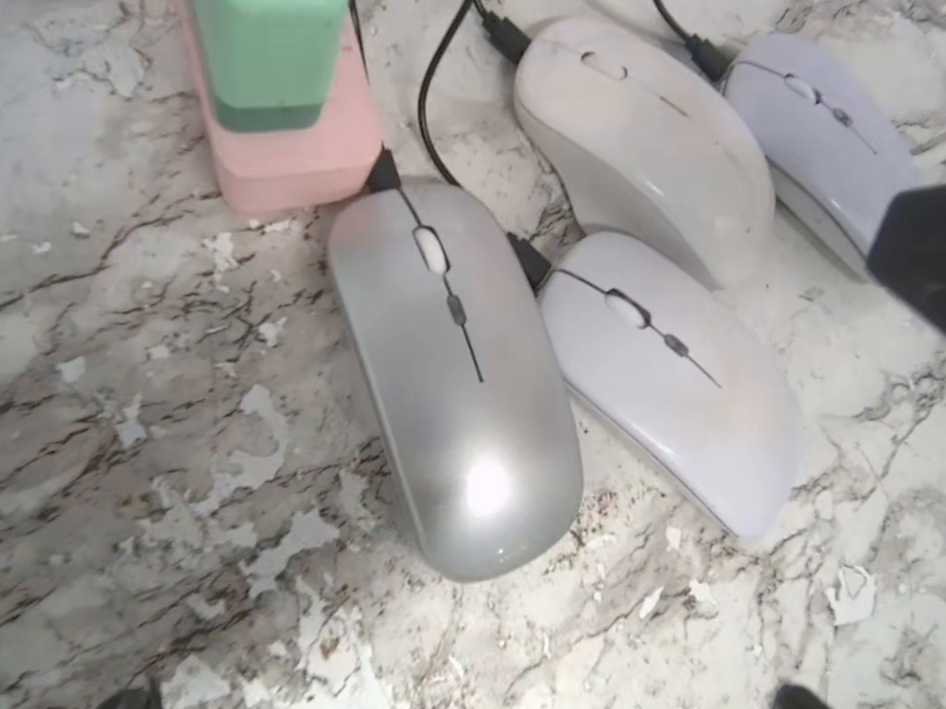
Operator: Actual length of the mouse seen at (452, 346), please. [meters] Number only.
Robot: 0.105
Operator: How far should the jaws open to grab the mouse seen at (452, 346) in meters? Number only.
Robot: 0.056
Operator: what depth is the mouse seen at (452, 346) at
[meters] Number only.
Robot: 0.168
